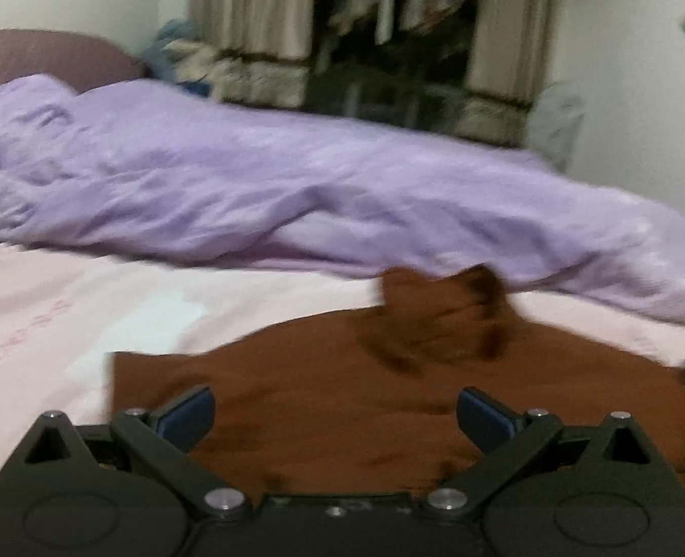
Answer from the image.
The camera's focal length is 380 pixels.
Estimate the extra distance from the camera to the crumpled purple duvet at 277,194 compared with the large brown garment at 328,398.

About 21.9 centimetres further away.

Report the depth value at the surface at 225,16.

The camera is 182.4 centimetres from the surface at 225,16.

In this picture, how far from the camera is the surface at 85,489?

It's 5.0 centimetres away.

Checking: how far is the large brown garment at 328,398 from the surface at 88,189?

About 40.2 centimetres apart.

